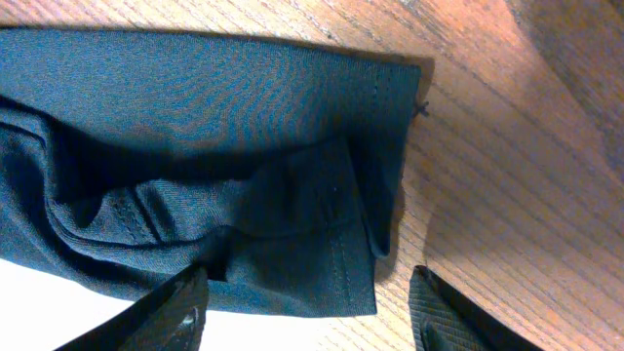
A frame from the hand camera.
right shift needed to reach the dark garment @ (202, 149)?
[A] Yes
[B] No
B
What distance is the dark garment @ (202, 149) from the camera at?
[A] 0.100 m
[B] 0.212 m
A
quick one: wrist camera frame, up or down for the fingers to point at the dark garment @ (202, 149)
[A] up
[B] down
A
